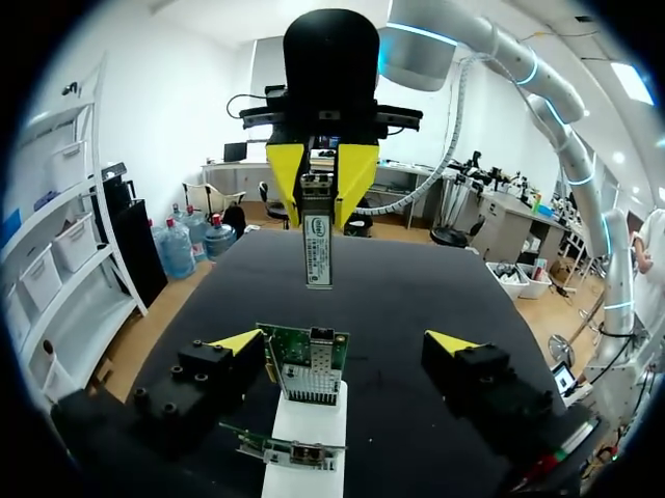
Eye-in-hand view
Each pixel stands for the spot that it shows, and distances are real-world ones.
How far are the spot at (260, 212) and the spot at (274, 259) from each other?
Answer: around 250.4 cm
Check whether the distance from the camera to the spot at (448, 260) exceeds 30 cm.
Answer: yes
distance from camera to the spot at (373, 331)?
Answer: around 32.6 cm
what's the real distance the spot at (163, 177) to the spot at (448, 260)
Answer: around 234.0 cm
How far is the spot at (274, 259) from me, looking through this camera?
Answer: around 47.5 cm
